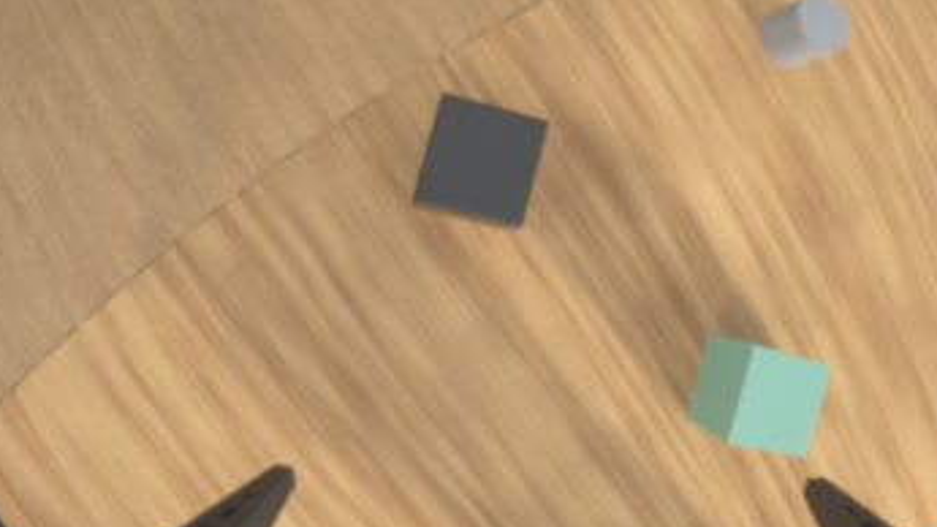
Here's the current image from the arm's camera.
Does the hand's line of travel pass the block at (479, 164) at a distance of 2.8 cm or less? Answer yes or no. no
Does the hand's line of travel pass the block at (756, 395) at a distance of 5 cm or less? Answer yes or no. no
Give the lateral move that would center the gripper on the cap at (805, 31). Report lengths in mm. right by 91 mm
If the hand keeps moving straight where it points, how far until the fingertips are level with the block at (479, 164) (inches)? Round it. 3 in
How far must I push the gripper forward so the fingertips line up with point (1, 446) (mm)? 60 mm
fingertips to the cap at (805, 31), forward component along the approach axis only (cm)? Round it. 13 cm
